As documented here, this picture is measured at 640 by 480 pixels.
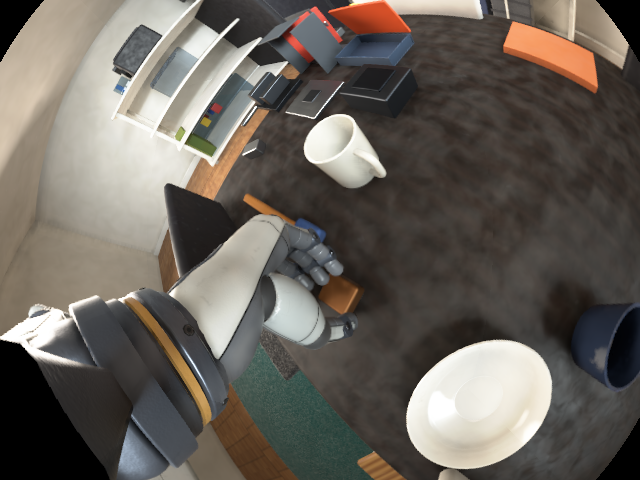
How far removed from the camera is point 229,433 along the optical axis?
1415 millimetres

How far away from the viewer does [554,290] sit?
15.8 cm

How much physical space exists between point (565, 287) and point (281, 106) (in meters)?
0.754

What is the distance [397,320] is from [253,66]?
403.4 cm

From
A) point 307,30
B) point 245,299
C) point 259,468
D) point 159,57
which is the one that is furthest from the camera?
point 159,57

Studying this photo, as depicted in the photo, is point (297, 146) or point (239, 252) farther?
point (297, 146)

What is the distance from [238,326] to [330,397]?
324 millimetres

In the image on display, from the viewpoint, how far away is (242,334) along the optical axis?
7.2cm

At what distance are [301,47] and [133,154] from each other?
3.410 meters

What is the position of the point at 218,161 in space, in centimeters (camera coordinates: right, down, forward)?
(-131.2, -101.5, 252.1)

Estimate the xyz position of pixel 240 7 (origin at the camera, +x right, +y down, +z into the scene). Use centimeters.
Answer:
(-81.9, -239.5, 124.2)

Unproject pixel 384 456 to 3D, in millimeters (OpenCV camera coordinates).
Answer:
(101, 340, 216)

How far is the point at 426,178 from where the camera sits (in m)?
0.296

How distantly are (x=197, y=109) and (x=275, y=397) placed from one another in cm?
314.7

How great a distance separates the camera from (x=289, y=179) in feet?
1.534

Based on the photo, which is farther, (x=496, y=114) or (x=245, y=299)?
(x=496, y=114)

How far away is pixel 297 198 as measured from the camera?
439 millimetres

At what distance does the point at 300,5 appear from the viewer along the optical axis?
1.323 meters

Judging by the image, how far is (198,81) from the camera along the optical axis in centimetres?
237.2

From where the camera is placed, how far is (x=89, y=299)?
40mm

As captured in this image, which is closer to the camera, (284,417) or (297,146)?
(297,146)

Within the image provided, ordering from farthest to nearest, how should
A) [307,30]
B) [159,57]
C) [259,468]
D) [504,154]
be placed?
1. [159,57]
2. [259,468]
3. [307,30]
4. [504,154]

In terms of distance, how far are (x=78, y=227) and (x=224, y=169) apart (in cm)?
300.1
